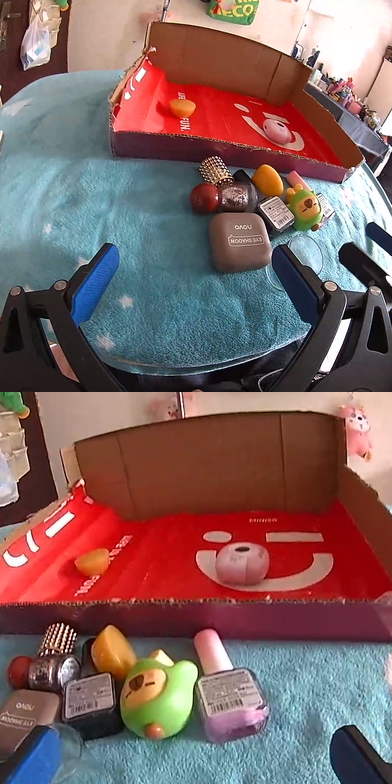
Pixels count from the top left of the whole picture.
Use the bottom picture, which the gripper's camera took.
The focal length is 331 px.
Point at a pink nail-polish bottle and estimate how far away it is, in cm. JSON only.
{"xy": [228, 691], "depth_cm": 17.0}
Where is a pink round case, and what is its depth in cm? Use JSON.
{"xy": [241, 563], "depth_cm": 26.5}
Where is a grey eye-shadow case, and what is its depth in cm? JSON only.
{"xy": [26, 716], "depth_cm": 17.2}
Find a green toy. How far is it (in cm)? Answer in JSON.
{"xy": [158, 691], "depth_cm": 16.0}
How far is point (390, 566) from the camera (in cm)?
21.6
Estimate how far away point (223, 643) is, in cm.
22.7
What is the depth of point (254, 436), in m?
0.349
